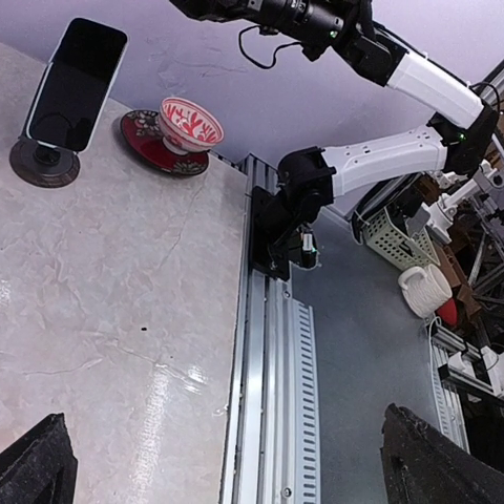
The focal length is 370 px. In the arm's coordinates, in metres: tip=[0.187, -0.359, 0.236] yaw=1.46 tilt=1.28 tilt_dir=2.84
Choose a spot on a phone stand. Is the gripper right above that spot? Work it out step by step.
Phone stand: pixel (45, 167)
Going straight down, the gripper lands at: (73, 492)
Offset right in the picture ≈ -0.120 m
Offset up in the picture ≈ 0.331 m
Picture right, in the arm's axes = (cos(yaw), sin(yaw)) = (cos(1.46), sin(1.46)) = (0.111, 0.994)
Picture up, in the arm's axes = (-sin(yaw), cos(yaw)) = (-0.994, 0.111)
Move = offset right × picture right + offset up × picture up = -0.120 × (0.111, 0.994) + 0.331 × (-0.994, 0.111) = (-0.342, -0.083) m
Target = tip + move = (0.187, -0.359) + (-0.342, -0.083) = (-0.155, -0.442) m
Length of the move = √((-0.342)² + (-0.083)²) = 0.352 m
Lined up (within 0.02 m)? 0.352 ≥ 0.02, so no
